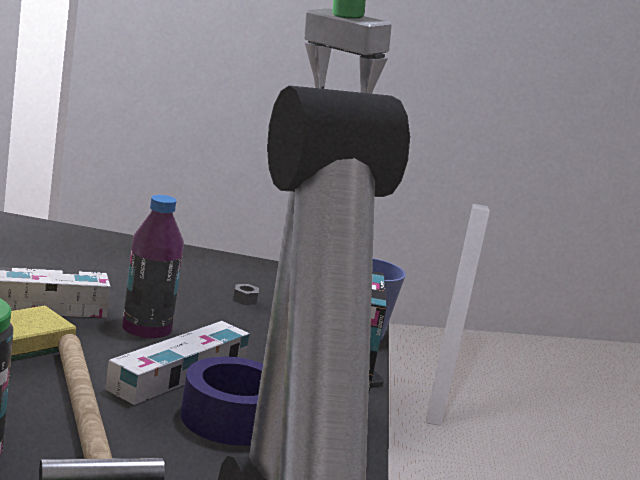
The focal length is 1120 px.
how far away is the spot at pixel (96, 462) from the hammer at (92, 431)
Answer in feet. 0.2 feet.
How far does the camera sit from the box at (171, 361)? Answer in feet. 4.0 feet.
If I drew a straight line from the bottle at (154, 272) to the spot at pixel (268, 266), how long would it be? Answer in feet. 1.2 feet.
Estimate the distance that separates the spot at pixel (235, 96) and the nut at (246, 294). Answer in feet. 7.4 feet.
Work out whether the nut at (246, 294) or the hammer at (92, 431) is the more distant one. The nut.
